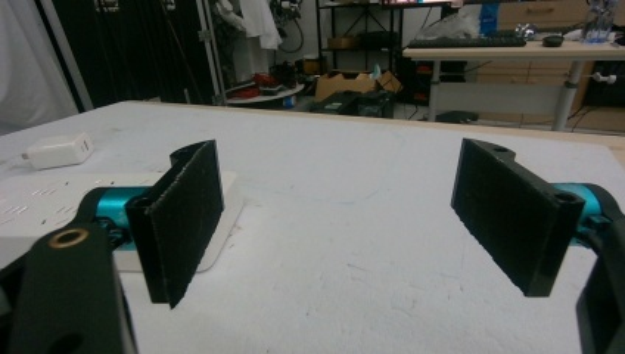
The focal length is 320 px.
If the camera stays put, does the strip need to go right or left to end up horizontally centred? right
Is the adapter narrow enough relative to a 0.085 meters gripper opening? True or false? True.
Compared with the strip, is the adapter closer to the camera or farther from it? farther
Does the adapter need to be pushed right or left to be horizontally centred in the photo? right
